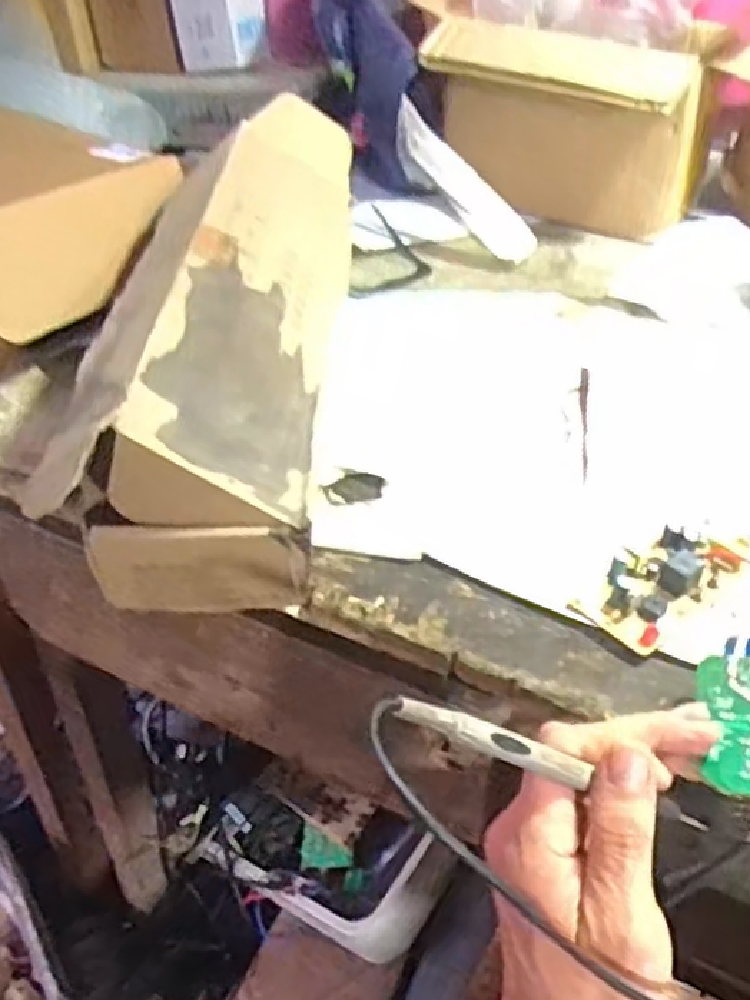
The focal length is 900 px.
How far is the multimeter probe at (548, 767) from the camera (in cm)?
32.1
